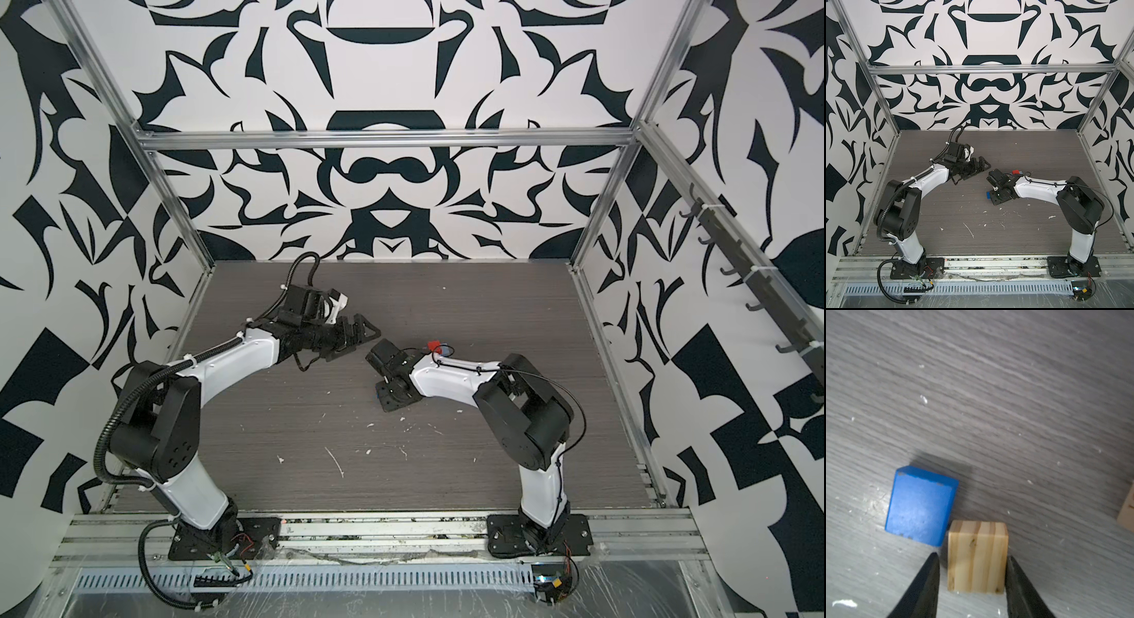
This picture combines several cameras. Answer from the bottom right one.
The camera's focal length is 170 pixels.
To line up with the blue cube at column 920, row 504, the gripper must shift left.
Distance from the claw tips to the tan cube at column 976, row 555 is estimated at 16 mm.
The distance between the lens and the blue cube at column 920, row 504 is 80 mm.
The gripper's vertical error to the blue cube at column 920, row 504, expressed in its own frame, is 36 mm up.
